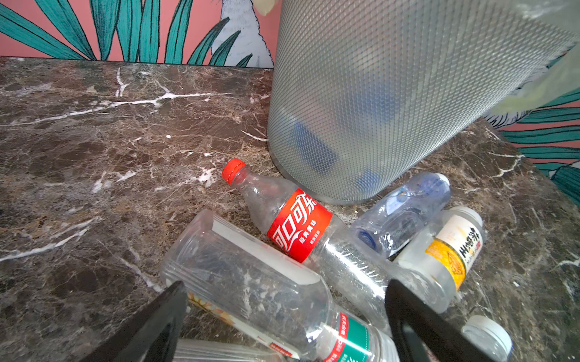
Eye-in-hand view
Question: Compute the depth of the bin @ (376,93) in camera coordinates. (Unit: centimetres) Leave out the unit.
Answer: 15.9

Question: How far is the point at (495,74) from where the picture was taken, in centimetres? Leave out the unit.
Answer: 13.3

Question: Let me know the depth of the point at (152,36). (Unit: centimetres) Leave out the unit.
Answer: 36.9

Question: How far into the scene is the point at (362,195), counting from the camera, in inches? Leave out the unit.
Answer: 10.7

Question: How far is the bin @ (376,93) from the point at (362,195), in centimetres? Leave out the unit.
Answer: 14.5

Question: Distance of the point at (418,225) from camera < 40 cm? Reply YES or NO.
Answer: YES.

